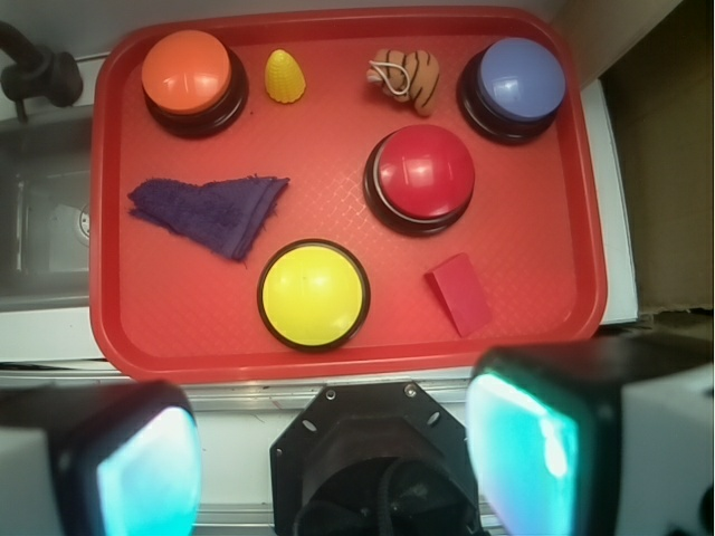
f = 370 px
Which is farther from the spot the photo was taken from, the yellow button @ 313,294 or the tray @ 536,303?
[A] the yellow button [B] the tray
[B] the tray
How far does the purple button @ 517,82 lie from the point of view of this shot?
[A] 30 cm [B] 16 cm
[A] 30 cm
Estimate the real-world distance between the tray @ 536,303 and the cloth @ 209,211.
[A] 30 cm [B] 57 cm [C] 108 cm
[A] 30 cm
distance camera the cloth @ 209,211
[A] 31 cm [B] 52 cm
[A] 31 cm
